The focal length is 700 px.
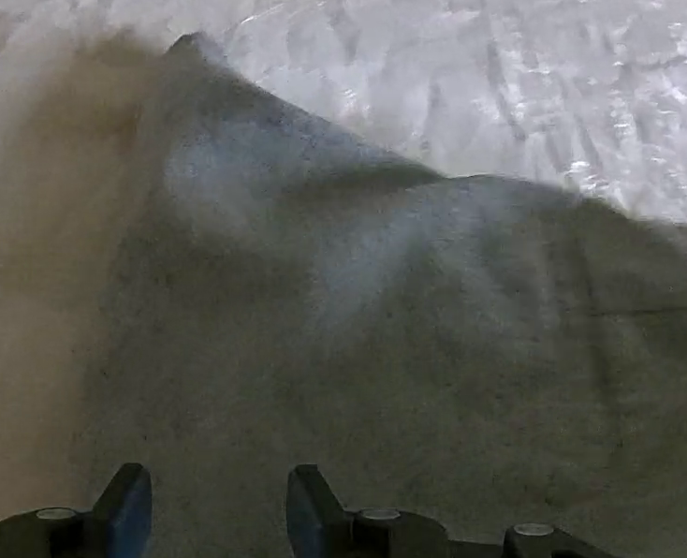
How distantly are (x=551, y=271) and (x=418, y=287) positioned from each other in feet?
0.224

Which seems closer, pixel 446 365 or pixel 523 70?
pixel 446 365

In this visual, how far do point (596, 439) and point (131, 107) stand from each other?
0.230 meters

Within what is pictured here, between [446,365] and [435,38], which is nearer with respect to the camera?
[446,365]

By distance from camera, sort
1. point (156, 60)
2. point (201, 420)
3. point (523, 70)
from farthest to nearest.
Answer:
point (523, 70)
point (156, 60)
point (201, 420)

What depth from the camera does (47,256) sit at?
231 millimetres

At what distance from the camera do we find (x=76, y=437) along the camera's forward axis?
7.98 inches

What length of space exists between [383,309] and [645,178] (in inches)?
8.73

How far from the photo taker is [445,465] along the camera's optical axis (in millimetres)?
237

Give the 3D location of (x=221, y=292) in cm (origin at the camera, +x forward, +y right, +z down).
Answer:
(23.3, -4.1, 0.4)

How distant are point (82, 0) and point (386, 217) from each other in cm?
17.3

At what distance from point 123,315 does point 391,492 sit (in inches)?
4.24

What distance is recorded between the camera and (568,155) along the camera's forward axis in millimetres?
365

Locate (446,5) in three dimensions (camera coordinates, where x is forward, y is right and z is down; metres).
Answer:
(0.391, 0.065, -0.161)

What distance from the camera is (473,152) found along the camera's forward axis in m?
0.336

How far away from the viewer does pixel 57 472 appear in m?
0.196

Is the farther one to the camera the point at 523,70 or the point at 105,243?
the point at 523,70

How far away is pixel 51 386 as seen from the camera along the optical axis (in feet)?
0.690

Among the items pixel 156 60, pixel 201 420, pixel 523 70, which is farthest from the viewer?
pixel 523 70

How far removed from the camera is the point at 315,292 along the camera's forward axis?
0.242 m

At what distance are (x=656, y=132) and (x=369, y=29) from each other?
0.200 m

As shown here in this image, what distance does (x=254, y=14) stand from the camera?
0.325 m

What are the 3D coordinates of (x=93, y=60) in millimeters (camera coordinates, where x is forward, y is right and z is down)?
(278, -104, -96)
